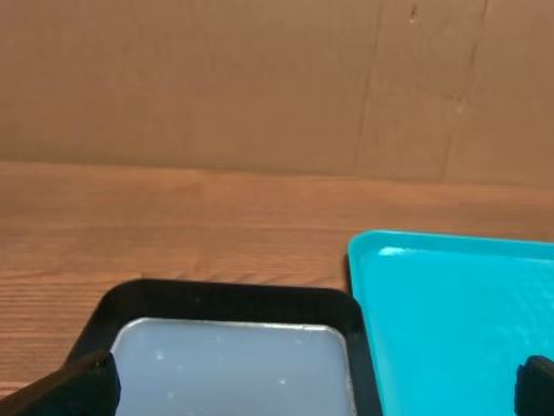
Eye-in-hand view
1. How far are you from the light-blue plate at x=476, y=302? Measure from the fingertips. (in millimetres) Digits only.
330
